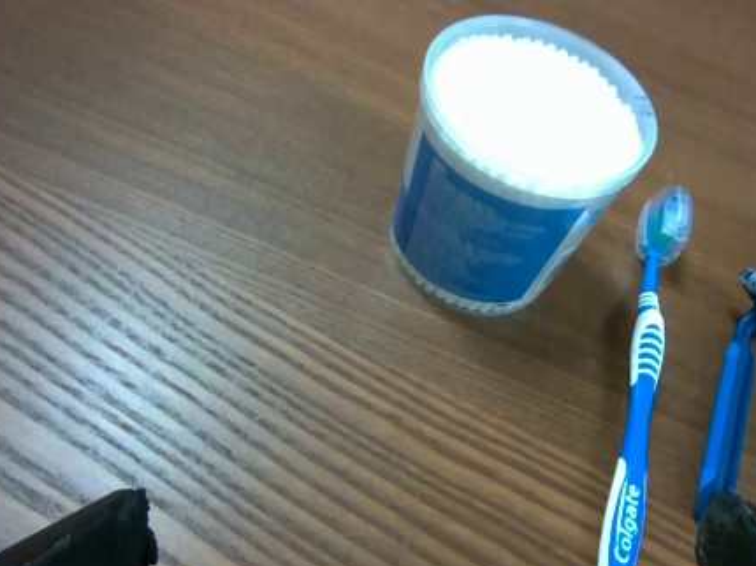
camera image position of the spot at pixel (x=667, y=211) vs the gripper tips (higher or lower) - higher
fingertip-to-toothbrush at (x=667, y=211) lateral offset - right by 4.4 in
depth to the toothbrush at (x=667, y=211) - 10.4 in
